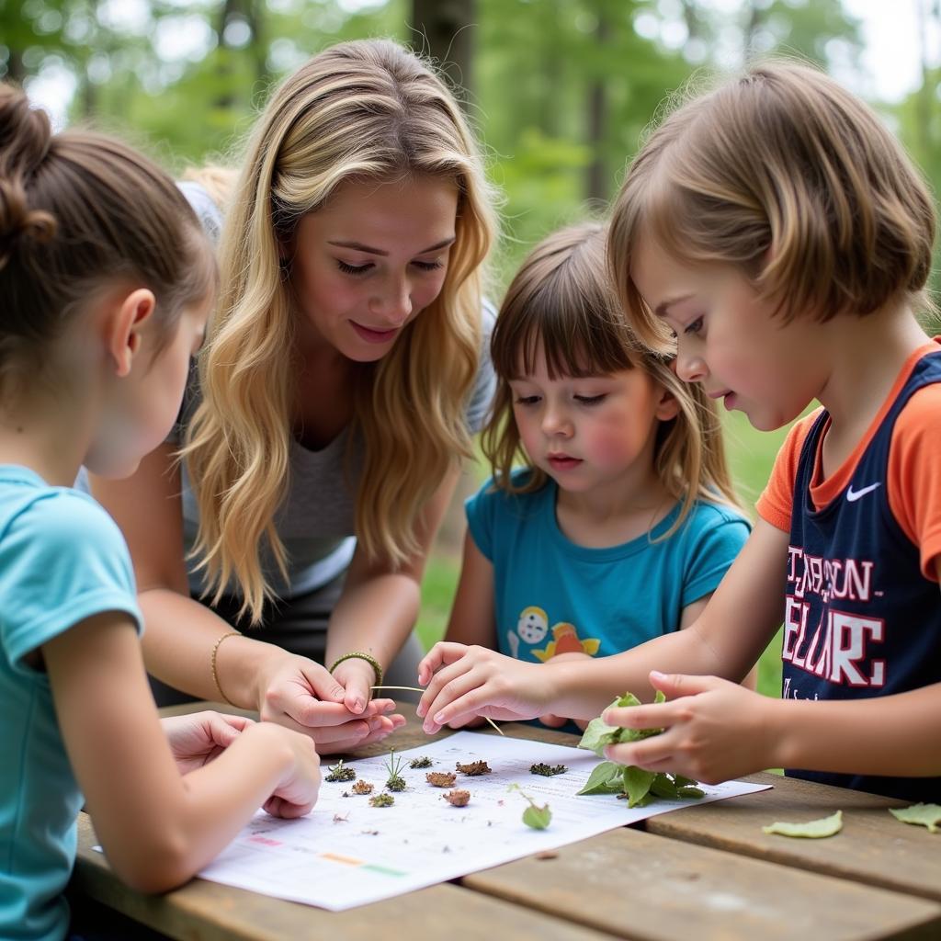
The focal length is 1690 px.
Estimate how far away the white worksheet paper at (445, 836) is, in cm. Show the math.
Edges: (204, 875), (769, 786)
Real size ≈ 29.6 cm
Apparent size = √((769 - 204)² + (875 - 786)²) = 572 px
Depth = focal length × real size / apparent size = 1690 × 29.6 / 572 = 87.5 cm
